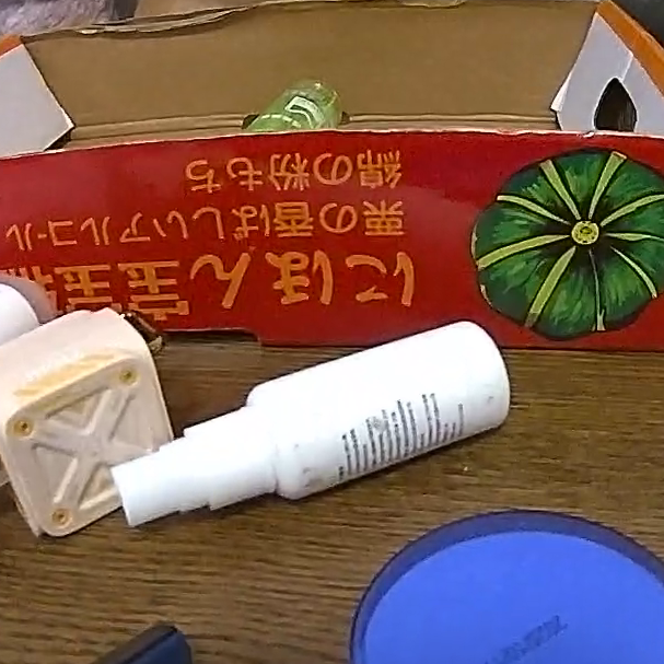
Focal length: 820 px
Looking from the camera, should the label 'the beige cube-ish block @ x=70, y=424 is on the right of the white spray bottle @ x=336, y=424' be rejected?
Yes
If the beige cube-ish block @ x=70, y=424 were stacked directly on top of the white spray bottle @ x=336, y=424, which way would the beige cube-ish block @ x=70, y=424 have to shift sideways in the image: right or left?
Right
